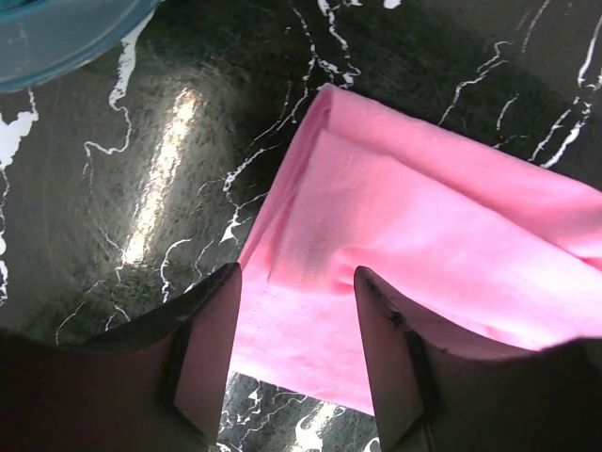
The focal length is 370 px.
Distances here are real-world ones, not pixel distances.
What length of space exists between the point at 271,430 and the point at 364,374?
74mm

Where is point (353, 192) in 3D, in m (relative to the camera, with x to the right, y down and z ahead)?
(0.021, -0.015, 0.153)

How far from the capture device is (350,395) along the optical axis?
0.228 metres

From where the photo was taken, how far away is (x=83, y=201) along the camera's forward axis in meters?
0.168

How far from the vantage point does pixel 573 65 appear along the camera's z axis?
0.165m

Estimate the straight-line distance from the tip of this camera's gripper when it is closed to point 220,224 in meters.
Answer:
0.053

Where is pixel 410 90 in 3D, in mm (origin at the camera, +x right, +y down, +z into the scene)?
(48, -62, 163)

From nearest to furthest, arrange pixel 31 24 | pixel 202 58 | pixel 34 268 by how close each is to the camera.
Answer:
pixel 31 24
pixel 202 58
pixel 34 268

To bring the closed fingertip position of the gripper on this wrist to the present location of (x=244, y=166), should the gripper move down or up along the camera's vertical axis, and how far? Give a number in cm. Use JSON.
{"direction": "up", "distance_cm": 4.8}

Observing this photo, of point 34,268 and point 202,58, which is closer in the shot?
point 202,58

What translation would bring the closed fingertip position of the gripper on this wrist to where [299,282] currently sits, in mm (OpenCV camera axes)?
(1, 4, 17)

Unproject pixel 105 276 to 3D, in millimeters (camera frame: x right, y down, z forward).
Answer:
(-99, 24, 184)

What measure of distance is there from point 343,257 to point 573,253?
0.384 feet

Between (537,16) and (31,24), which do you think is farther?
(537,16)

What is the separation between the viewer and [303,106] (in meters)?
0.161

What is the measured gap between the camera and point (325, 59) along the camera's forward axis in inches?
6.09

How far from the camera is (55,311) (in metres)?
0.189

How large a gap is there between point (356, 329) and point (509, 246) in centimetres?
9.0

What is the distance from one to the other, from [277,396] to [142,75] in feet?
0.625

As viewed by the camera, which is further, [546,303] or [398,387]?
[546,303]

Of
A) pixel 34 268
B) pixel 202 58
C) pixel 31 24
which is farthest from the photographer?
pixel 34 268

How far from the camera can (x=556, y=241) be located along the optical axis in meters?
0.179

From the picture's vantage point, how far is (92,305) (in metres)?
0.190

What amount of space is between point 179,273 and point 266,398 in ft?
0.327

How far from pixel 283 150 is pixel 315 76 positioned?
3.4 centimetres

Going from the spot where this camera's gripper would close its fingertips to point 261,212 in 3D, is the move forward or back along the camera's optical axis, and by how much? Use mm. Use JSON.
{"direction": "forward", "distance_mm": 25}

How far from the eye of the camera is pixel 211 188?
172 millimetres
